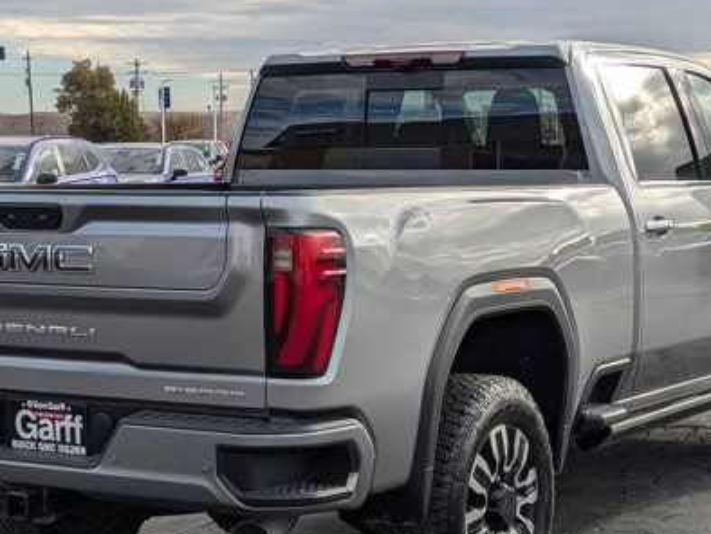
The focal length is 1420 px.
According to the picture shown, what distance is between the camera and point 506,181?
6.07 m

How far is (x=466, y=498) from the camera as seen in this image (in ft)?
15.1

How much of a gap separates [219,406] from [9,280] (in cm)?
83

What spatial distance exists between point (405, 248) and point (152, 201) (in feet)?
2.54

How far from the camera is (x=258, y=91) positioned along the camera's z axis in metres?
6.74

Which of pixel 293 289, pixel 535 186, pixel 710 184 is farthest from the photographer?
pixel 710 184

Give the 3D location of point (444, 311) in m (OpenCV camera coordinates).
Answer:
(0.28, 0.14, 4.50)

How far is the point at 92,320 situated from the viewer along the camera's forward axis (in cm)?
429

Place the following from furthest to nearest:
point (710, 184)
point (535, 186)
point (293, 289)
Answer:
point (710, 184) > point (535, 186) > point (293, 289)

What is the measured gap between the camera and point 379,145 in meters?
6.46

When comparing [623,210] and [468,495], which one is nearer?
[468,495]

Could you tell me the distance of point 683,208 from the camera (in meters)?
6.07

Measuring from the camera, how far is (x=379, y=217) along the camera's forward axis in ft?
14.0

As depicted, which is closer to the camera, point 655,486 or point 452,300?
point 452,300

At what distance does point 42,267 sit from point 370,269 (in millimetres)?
1023

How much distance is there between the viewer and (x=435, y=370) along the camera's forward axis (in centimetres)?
446

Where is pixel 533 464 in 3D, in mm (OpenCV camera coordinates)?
(636, 707, 5056)

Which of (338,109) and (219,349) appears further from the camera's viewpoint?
(338,109)

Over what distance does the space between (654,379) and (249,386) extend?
8.07 ft

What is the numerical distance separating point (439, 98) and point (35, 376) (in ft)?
8.51

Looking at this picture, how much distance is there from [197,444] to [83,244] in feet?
2.34

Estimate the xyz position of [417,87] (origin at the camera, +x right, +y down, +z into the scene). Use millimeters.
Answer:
(279, -805, 6374)

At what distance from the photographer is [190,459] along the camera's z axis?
13.4 feet
